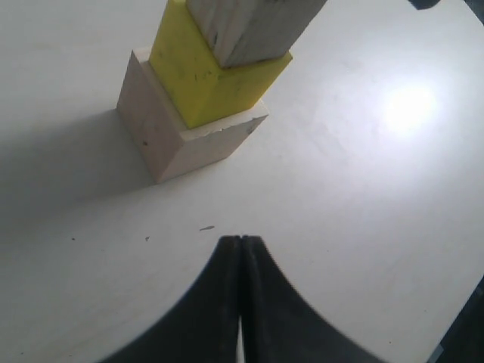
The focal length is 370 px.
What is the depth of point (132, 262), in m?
0.280
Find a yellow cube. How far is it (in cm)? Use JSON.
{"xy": [205, 79], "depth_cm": 21.9}
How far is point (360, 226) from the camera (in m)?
0.394
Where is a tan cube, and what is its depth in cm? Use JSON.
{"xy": [242, 31], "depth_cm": 18.6}
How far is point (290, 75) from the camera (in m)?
0.445
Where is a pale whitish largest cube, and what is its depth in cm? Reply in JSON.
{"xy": [182, 139], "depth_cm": 25.0}
